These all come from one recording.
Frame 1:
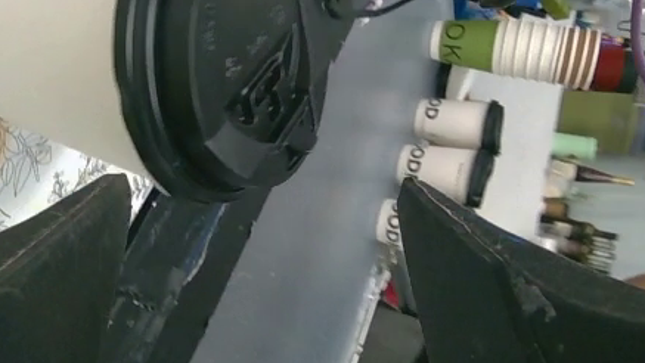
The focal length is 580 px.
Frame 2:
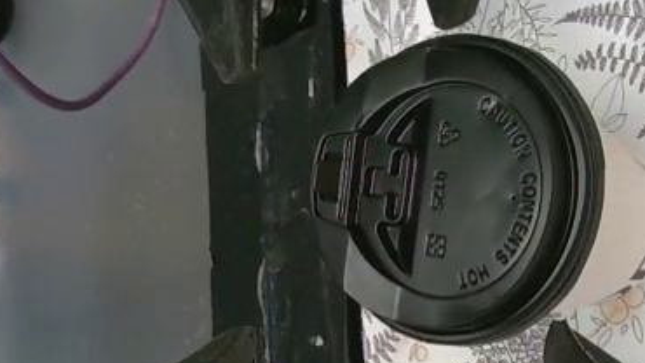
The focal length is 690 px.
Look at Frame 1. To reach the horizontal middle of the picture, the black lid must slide right.
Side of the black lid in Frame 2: right.
